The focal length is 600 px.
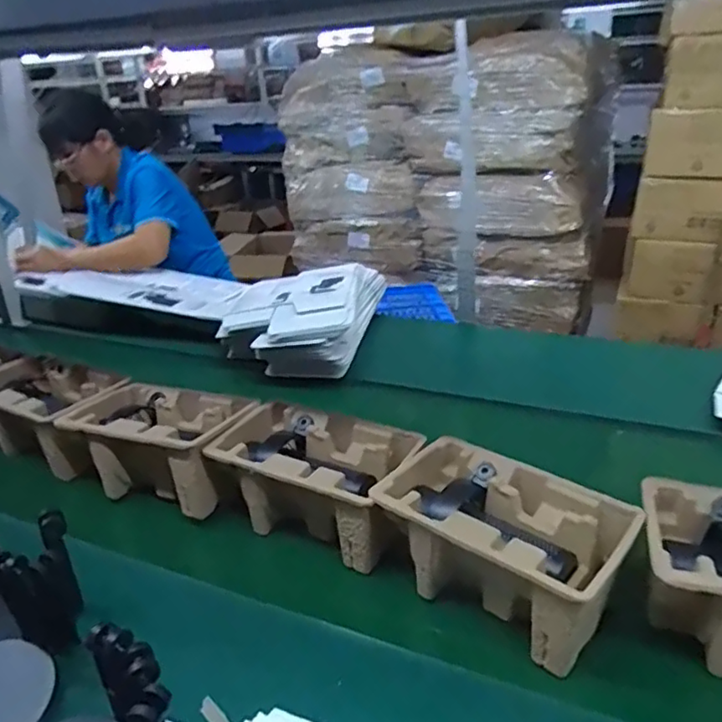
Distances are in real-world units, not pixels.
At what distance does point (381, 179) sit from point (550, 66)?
628mm

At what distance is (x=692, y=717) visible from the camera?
1.616 feet

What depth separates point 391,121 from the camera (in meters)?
1.993

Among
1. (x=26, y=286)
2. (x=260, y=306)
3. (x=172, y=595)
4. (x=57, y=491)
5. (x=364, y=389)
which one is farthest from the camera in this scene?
(x=26, y=286)

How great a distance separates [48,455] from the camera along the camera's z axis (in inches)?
32.23

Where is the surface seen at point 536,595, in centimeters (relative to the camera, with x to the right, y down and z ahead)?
(14.9, 19.9, 51.0)

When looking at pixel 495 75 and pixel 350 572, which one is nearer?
pixel 350 572

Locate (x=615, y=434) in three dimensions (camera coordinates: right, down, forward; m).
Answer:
(0.399, 0.115, 0.940)

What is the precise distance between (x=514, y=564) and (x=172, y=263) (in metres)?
1.531

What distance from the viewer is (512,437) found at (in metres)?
1.008

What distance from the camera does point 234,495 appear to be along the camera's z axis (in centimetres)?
73.7

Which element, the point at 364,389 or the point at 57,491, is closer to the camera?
the point at 57,491

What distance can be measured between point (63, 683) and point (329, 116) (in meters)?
1.997

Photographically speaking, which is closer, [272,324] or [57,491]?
[57,491]

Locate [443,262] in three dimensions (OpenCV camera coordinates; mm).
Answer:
(287, -343, 2083)

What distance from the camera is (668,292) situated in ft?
5.786

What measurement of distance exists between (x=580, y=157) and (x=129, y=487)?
1.669 metres

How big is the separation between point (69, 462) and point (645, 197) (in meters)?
1.613

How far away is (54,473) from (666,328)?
1.672m

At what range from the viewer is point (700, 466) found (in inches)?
34.29

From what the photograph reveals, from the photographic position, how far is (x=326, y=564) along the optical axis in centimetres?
66.7

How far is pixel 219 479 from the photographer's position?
731 mm

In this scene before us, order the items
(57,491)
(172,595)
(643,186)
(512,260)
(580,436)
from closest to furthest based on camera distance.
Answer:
1. (172,595)
2. (57,491)
3. (580,436)
4. (643,186)
5. (512,260)
